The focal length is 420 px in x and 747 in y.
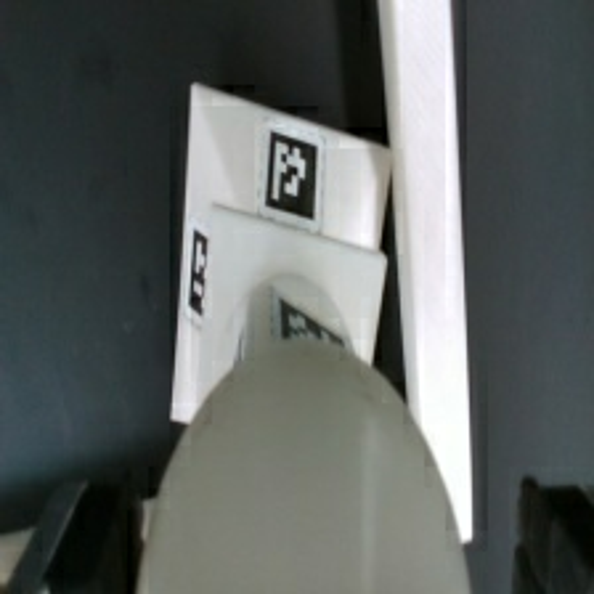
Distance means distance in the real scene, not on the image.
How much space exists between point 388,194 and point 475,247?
4.8 cm

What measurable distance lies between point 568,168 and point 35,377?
258mm

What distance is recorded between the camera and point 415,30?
15.0cm

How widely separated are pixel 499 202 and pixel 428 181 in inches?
2.08

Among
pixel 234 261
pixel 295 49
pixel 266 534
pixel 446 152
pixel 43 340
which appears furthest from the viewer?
pixel 43 340

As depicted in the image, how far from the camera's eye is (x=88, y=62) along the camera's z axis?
0.183m

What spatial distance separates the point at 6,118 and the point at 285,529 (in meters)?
0.185

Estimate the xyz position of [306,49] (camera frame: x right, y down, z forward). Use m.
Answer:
(0.002, -0.059, 0.181)

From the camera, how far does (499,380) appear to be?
205 millimetres

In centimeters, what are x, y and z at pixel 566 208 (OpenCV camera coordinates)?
(12.0, -2.2, 19.1)

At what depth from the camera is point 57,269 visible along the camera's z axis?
199 mm

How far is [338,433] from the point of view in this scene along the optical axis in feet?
0.255

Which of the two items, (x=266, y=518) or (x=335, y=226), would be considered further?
(x=335, y=226)

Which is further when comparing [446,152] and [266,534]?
[446,152]

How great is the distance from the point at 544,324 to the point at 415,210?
0.086m

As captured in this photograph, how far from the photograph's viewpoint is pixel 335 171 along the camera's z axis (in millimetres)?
173

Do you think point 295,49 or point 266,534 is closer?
point 266,534

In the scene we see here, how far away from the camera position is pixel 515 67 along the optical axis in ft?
0.596

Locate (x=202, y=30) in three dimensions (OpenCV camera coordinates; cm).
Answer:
(-4.2, -6.3, 18.1)

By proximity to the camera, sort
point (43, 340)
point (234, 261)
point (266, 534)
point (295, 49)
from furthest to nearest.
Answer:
point (43, 340) > point (295, 49) > point (234, 261) > point (266, 534)

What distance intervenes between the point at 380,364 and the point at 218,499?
13.4 cm

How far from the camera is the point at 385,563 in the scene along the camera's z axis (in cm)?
7.3

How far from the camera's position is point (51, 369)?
20.7 cm
